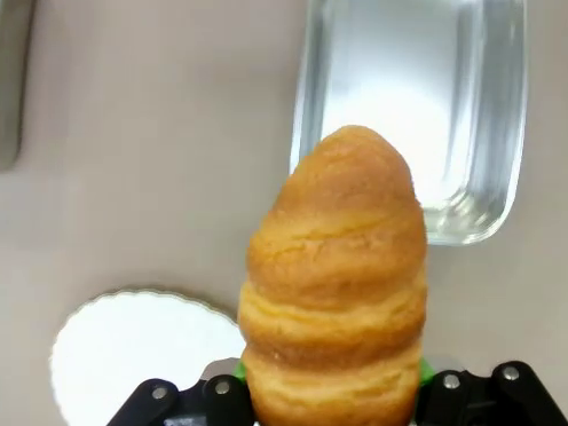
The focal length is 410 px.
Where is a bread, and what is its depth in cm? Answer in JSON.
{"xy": [333, 305], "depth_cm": 9.2}
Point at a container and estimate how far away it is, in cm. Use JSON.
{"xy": [415, 55], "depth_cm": 24.9}
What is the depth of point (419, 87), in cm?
25.4
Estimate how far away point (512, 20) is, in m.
0.208
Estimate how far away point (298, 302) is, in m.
0.094
